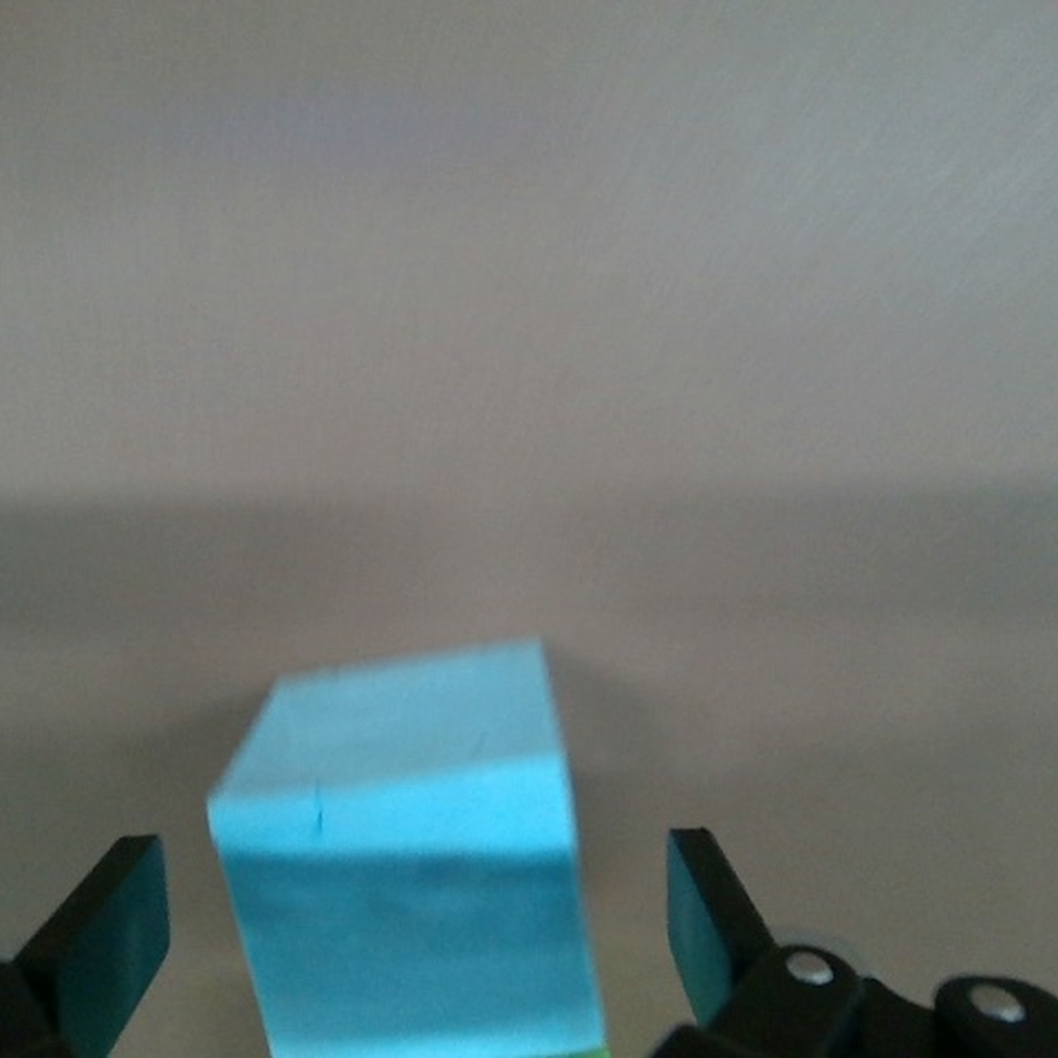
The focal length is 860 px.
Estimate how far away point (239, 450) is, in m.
0.189
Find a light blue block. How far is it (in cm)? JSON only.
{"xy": [391, 814], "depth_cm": 13.6}
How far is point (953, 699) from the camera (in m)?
0.197
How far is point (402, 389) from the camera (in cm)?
18.6
